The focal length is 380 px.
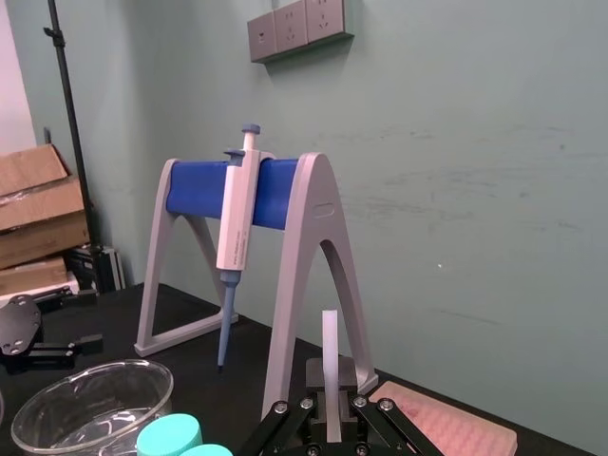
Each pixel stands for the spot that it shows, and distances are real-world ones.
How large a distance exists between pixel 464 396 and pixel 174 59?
115.0 centimetres

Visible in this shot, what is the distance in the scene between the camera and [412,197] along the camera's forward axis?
690 mm

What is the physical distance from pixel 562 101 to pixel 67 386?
0.653 m

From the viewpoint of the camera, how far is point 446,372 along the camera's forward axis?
71.6 cm

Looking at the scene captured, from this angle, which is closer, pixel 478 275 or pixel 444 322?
pixel 478 275

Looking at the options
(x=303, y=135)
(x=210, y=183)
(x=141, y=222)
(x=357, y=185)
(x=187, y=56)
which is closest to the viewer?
(x=210, y=183)

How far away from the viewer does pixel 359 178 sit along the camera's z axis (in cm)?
75.9

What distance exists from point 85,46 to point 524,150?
1.672 meters

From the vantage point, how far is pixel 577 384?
569 mm

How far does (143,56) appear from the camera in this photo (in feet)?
3.989

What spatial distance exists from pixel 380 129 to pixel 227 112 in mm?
467

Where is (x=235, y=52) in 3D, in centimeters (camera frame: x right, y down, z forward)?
(-18.0, -45.1, 92.4)

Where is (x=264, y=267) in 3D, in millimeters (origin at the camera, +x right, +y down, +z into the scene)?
(-113, 88, 984)

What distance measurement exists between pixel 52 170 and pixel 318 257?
1375 mm

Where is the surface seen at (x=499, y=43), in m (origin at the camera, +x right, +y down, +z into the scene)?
(0.284, -0.283, 0.549)

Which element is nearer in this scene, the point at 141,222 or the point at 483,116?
the point at 483,116

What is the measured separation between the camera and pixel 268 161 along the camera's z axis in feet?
1.233

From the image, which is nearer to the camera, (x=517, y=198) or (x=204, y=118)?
(x=517, y=198)

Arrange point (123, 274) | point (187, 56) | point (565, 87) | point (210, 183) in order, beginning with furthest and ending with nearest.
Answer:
point (123, 274)
point (187, 56)
point (565, 87)
point (210, 183)

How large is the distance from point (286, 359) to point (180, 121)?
1.005 m

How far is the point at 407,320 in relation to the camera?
0.751 metres

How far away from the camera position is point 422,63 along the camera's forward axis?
2.063 feet

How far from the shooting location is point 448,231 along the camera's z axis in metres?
0.657
